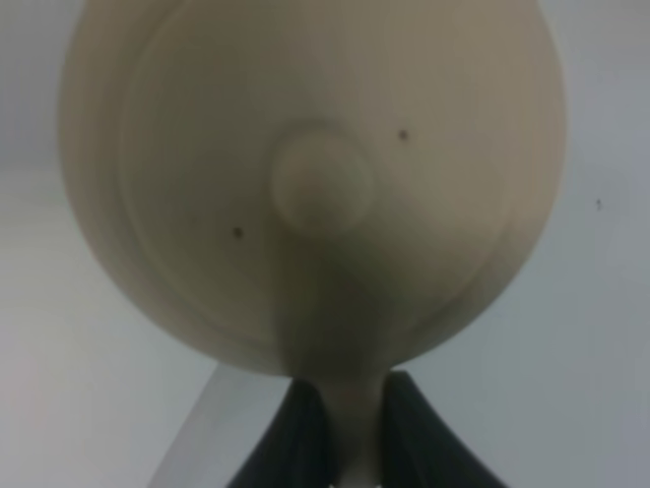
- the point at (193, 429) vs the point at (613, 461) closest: the point at (613, 461)
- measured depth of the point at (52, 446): 33.7 cm
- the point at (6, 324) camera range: 24.2 cm
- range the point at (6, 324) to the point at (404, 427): 20.1 cm
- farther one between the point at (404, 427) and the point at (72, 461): the point at (72, 461)
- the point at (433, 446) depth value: 8.8 cm
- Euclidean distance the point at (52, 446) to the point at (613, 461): 31.6 cm
